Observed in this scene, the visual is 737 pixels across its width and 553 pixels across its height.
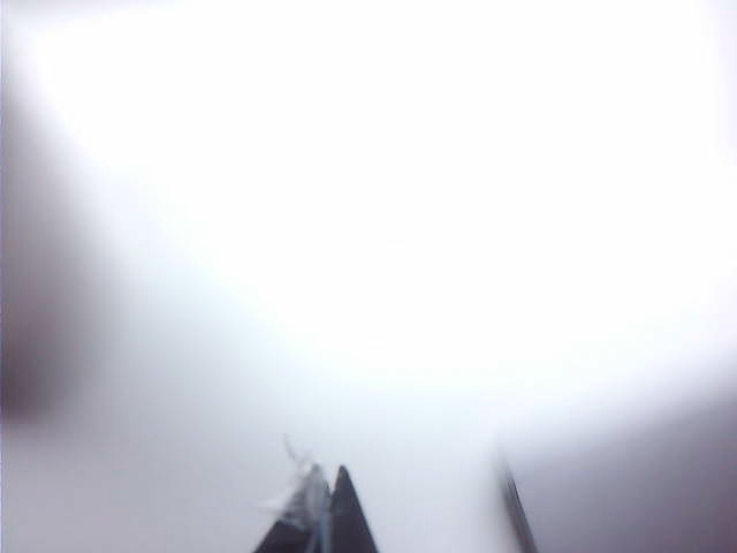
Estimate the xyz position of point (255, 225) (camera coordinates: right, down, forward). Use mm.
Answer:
(-70, -30, 295)

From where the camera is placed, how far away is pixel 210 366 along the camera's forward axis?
0.27 metres

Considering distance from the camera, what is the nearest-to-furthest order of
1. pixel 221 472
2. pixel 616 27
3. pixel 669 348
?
pixel 221 472, pixel 669 348, pixel 616 27

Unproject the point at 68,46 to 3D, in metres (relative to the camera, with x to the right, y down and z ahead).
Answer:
(-0.180, -0.135, 0.305)

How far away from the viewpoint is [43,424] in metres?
0.25

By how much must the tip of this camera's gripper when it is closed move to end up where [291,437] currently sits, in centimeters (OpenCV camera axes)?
(-3.4, 4.2, 16.9)

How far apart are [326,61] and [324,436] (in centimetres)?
22.6

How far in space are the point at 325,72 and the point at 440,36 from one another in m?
0.08

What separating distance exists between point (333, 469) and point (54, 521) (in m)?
0.13

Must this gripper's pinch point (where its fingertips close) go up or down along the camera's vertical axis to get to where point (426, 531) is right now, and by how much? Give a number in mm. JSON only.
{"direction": "down", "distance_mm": 86}

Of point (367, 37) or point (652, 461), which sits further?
point (367, 37)

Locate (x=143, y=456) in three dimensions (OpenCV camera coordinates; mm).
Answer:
(-113, 86, 253)

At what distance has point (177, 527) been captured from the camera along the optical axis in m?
0.24

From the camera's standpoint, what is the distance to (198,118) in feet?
1.01

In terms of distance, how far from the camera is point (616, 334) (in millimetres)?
305

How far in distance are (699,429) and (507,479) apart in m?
0.12

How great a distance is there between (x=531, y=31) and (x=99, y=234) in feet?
1.00

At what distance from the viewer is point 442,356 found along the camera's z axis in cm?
28.7

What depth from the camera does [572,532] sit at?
26.4 centimetres

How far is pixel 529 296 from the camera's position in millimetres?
305

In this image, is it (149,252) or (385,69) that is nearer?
(149,252)

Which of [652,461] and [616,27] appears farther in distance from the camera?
[616,27]

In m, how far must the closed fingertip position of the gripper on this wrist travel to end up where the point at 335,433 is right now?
0.18

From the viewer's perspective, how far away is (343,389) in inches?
10.81

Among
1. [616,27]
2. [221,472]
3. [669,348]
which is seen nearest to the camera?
[221,472]

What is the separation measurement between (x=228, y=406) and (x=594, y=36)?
1.129 ft

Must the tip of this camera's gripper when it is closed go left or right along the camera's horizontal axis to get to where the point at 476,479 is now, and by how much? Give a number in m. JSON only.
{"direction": "right", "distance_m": 0.059}
